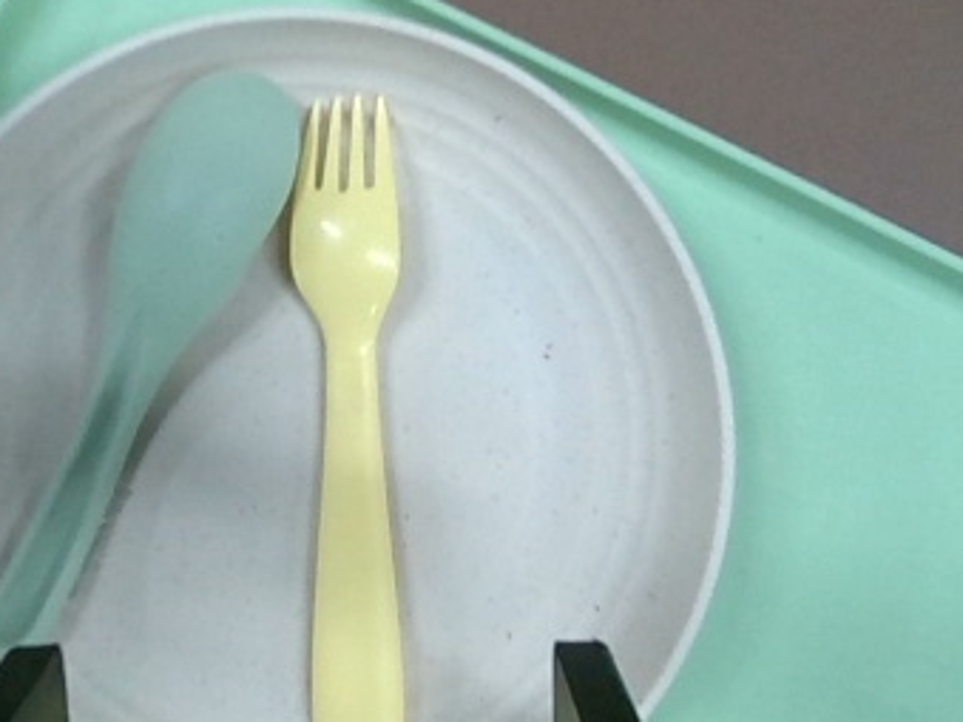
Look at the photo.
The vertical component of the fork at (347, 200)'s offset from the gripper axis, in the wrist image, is 6.8 cm up.
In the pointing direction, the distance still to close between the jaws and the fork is 9.8 cm.
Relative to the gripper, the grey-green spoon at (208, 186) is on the left.
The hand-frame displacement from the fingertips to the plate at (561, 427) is 5.5 cm to the right, 1.3 cm up and 10.2 cm forward.
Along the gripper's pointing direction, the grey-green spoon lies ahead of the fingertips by 8.9 cm.
